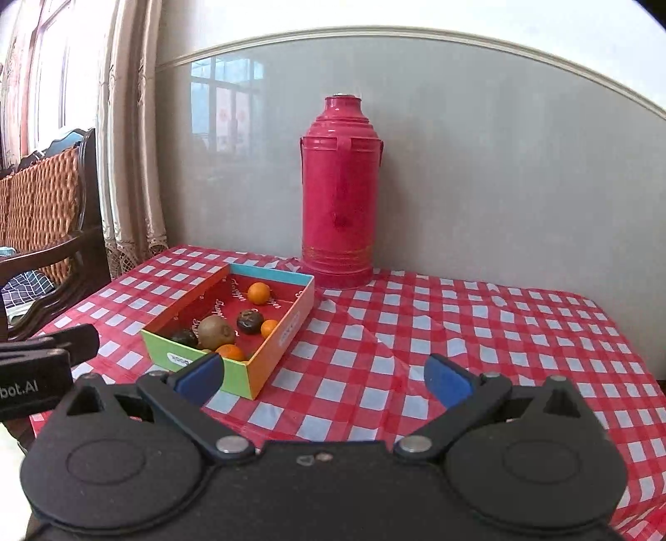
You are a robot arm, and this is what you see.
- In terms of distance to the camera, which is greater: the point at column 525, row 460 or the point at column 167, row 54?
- The point at column 167, row 54
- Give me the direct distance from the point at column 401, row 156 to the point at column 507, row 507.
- 68 centimeters
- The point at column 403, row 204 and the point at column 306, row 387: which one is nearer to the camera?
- The point at column 306, row 387
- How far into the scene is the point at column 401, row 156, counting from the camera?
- 62 centimeters
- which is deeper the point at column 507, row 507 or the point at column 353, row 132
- The point at column 353, row 132
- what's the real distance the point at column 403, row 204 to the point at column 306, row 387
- 47 centimeters
